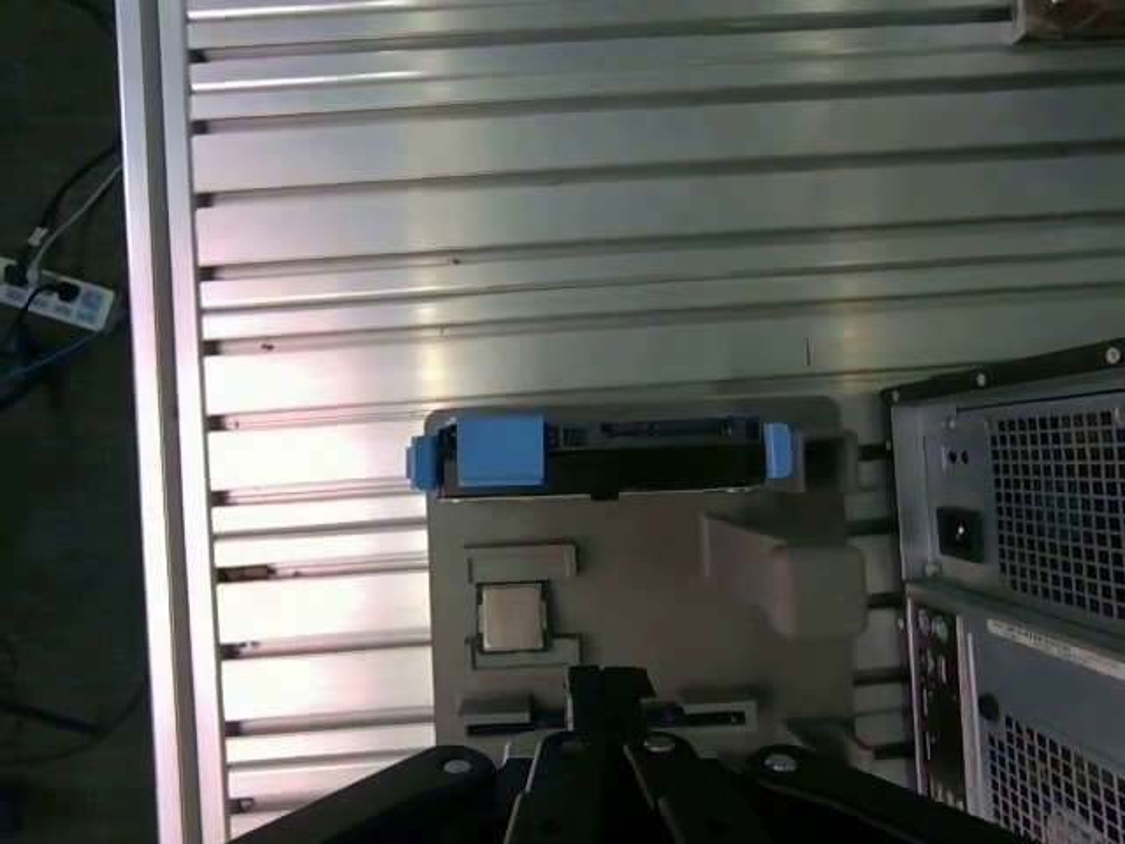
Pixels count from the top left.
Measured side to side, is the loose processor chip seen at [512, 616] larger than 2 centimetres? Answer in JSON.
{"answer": true}
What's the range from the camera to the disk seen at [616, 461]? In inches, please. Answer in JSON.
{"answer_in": 8.4}
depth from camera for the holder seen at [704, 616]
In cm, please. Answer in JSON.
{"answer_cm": 36.1}
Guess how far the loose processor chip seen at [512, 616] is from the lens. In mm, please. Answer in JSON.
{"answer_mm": 349}
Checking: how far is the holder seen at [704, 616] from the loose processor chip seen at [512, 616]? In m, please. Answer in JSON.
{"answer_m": 0.099}
